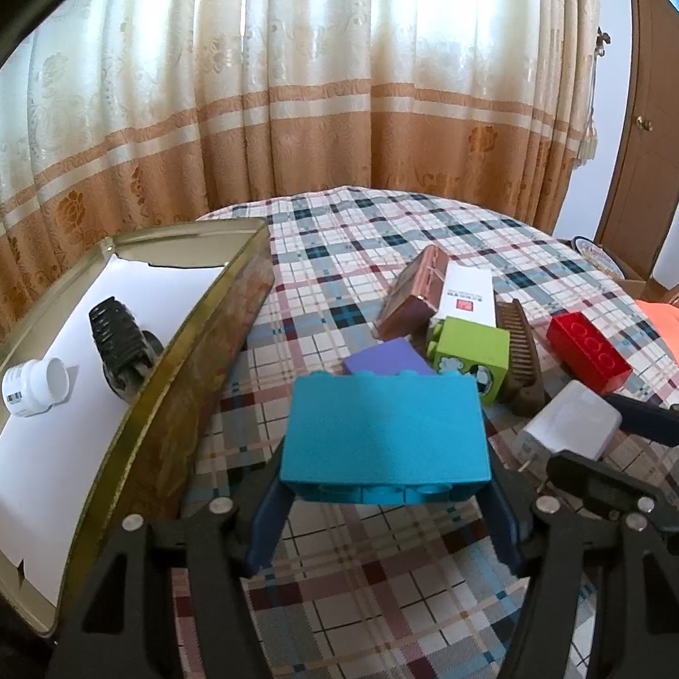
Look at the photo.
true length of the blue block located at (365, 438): 2.5 inches
